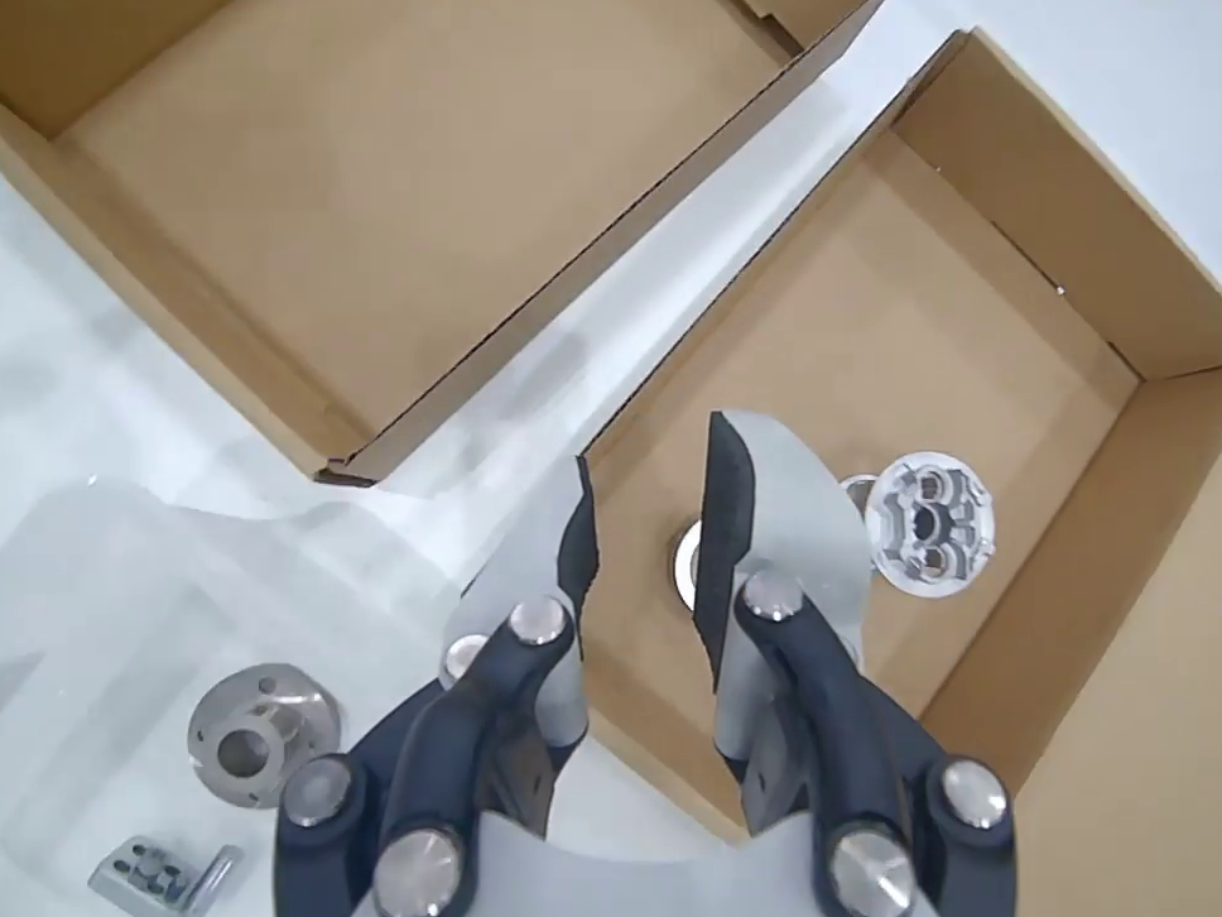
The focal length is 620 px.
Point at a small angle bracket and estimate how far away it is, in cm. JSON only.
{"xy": [164, 875], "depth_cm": 22.5}
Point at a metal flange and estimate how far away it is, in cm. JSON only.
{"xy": [261, 731], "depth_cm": 23.2}
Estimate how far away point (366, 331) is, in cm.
26.1
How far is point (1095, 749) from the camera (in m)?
0.230
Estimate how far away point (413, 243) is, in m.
0.267
